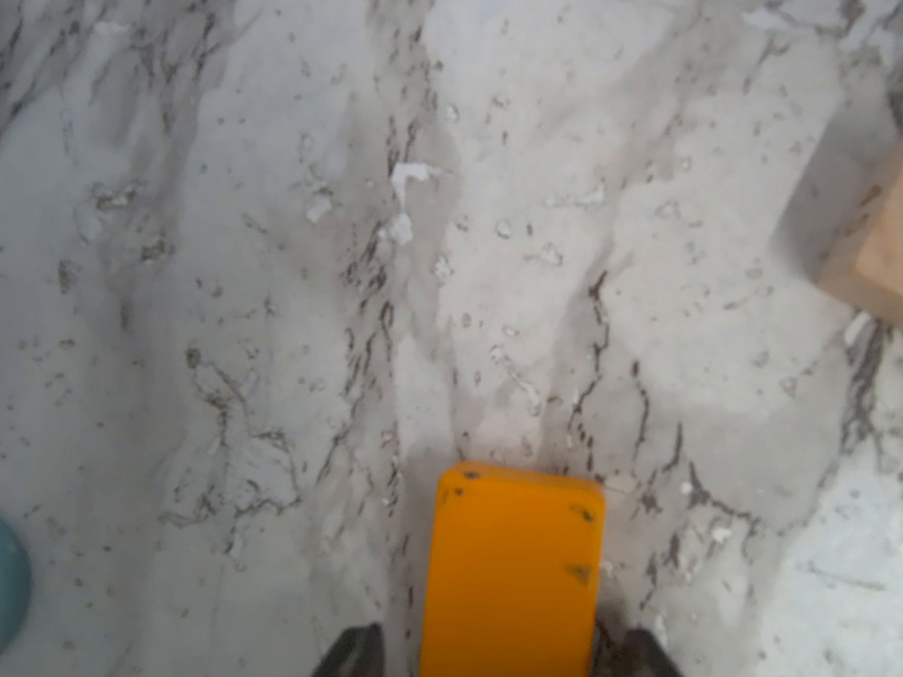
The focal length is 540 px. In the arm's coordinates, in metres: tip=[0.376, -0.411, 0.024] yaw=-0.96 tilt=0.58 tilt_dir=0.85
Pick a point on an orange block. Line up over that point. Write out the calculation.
Orange block: pixel (509, 604)
Where the gripper would land: (491, 650)
Error right in the picture ≈ 0.005 m
Error up in the picture ≈ 0.014 m
Picture right, in the arm's axes = (cos(yaw), sin(yaw)) = (cos(-0.96), sin(-0.96)) = (0.574, -0.819)
Picture up, in the arm's axes = (-sin(yaw), cos(yaw)) = (0.819, 0.574)
Move = error right · picture right + error up · picture up = 0.005 · (0.574, -0.819) + 0.014 · (0.819, 0.574) = (0.014, 0.004) m
Target = tip + move = (0.376, -0.411) + (0.014, 0.004) = (0.390, -0.407) m
Length of the move = √(0.014² + 0.004²) = 0.015 m
Already lined up (within 0.02 m)? 0.015 < 0.02, so yes
